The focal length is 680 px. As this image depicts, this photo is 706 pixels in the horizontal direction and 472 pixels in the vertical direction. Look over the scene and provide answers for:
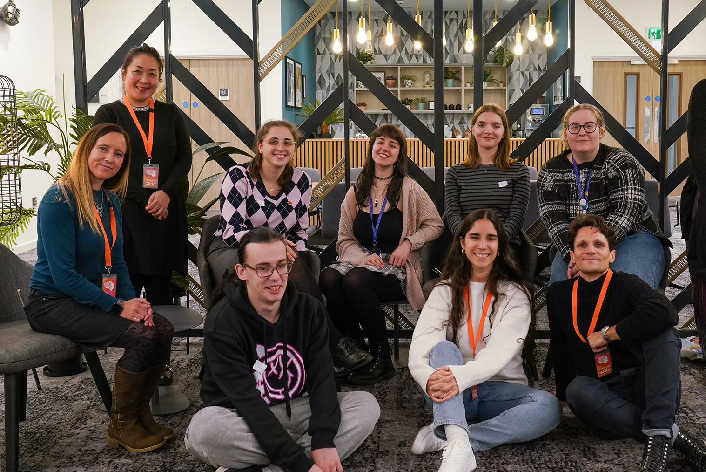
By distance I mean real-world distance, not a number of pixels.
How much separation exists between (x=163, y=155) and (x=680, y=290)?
388cm

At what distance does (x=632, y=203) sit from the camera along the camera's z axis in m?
2.96

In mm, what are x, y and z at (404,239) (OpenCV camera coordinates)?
(246, 15, 3240)

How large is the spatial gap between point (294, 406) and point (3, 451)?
106 cm

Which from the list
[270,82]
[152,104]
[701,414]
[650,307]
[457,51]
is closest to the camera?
[650,307]

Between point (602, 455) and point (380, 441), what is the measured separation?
0.79 meters

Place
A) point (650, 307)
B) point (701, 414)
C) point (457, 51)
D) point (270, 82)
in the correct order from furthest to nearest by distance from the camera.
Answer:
point (457, 51), point (270, 82), point (701, 414), point (650, 307)

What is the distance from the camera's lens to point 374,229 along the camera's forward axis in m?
3.31

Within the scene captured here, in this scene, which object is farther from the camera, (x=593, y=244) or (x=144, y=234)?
(x=144, y=234)

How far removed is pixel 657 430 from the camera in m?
2.14

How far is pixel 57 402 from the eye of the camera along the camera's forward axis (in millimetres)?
3071

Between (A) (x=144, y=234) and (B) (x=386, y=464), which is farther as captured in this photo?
(A) (x=144, y=234)

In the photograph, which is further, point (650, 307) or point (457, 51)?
point (457, 51)

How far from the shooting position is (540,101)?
11.0 metres

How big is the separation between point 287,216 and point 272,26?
6385 millimetres

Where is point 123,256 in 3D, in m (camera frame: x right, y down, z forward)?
(-0.93, 0.08, 2.81)

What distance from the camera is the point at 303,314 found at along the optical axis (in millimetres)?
2279

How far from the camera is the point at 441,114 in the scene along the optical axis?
142 inches

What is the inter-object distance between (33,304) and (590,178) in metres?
2.34

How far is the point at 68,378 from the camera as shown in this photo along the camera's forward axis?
11.2ft

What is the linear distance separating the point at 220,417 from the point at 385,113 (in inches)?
373

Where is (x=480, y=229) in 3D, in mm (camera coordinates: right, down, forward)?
(506, -24, 2676)

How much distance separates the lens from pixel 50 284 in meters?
2.48
